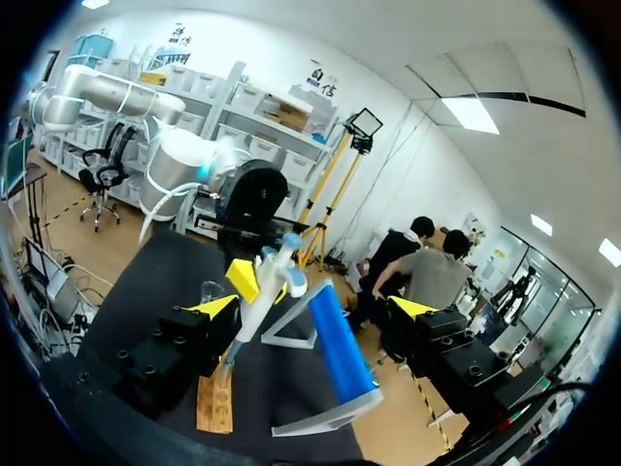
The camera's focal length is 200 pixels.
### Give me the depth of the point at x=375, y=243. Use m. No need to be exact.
about 2.6m

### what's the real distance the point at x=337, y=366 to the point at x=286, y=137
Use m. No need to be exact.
about 2.3m

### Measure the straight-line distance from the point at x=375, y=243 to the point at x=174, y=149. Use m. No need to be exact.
about 2.6m

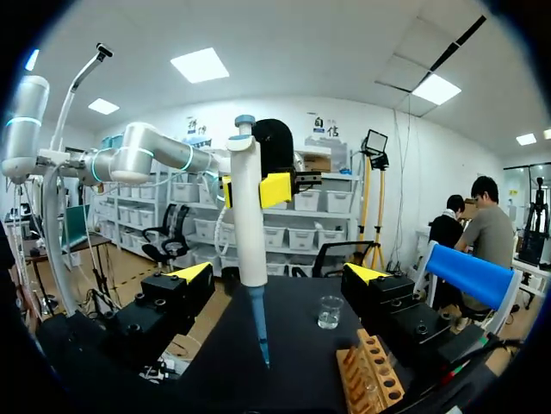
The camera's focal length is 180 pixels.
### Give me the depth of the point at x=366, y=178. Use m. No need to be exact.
about 1.7m

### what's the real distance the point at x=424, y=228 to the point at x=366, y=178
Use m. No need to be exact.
about 1.2m

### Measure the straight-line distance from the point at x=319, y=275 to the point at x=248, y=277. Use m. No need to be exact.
about 1.2m

